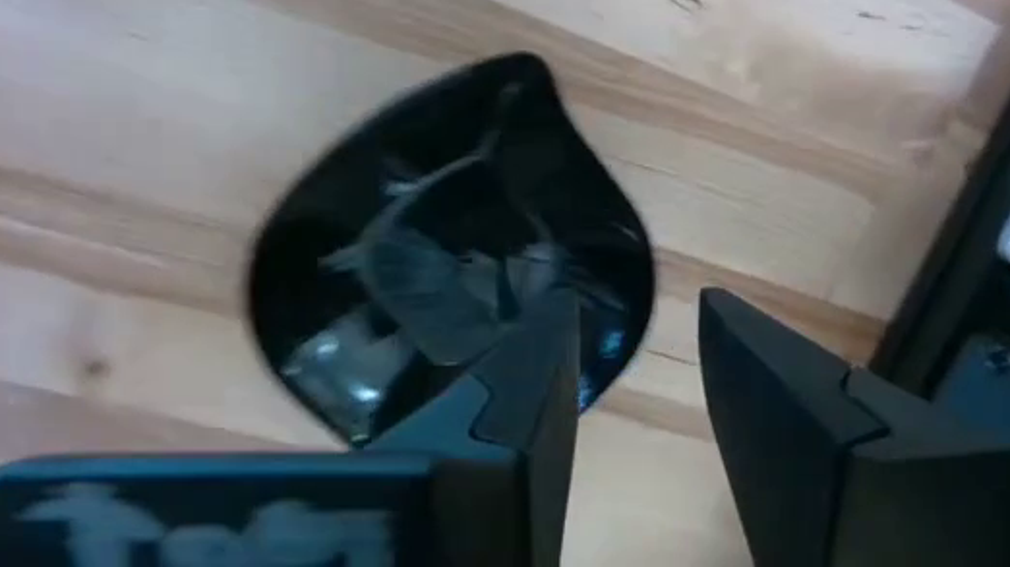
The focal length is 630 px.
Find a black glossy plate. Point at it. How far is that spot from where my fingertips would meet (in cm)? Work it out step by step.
Where the fingertips would meet: at (654, 322), depth ≈ 10.9 cm
Black glossy plate: at (461, 211), depth ≈ 15.4 cm
Forward = object depth - fingertip depth = 15.4 - 10.9 = 4.5 cm
Right of the fingertips ≈ -4.3 cm
Down from the fingertips ≈ -1.9 cm
Straight-line distance = √(forward² + right² + down²) = √(4.5² + (-4.3)² + (-1.9)²) = 6.5 cm
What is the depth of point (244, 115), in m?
0.15
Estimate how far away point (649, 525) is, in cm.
19.8
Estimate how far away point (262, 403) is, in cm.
17.0
